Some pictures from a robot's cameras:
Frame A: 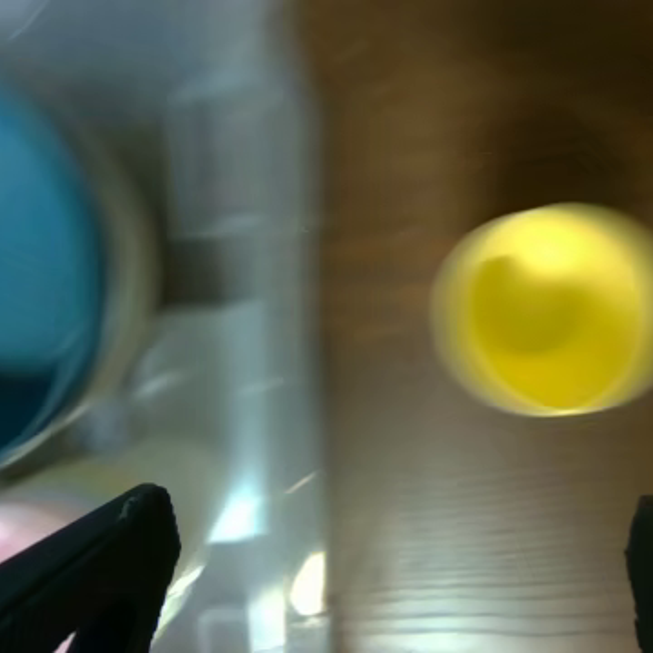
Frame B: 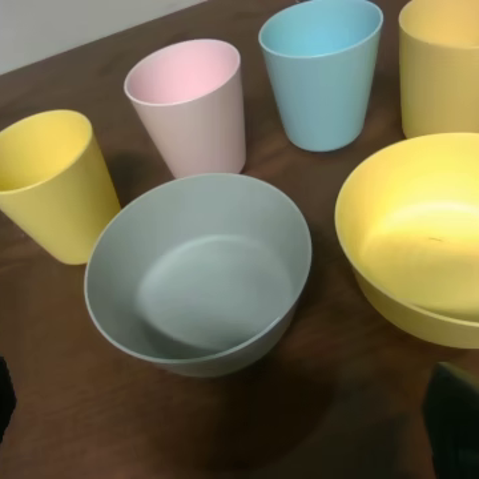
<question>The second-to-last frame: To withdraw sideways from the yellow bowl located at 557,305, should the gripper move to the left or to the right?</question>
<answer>left</answer>
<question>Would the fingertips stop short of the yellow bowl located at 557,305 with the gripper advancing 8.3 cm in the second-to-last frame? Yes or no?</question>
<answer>yes</answer>
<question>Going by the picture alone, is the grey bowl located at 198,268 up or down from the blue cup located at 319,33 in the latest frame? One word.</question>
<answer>down</answer>
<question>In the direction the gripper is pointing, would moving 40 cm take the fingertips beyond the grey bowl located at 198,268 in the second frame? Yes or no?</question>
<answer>yes</answer>
